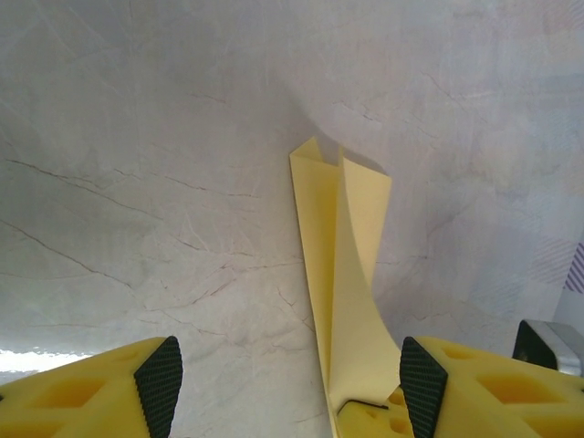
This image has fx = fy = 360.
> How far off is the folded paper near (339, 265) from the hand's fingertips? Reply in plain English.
Roughly 10.3 cm.
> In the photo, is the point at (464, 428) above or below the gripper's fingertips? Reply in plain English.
In the photo, the point at (464, 428) is below the gripper's fingertips.
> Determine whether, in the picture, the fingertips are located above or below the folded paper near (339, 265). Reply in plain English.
In the picture, the fingertips are below the folded paper near (339, 265).
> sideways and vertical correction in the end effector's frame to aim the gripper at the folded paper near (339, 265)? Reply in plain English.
Move 2.8 cm right and 3.3 cm down.
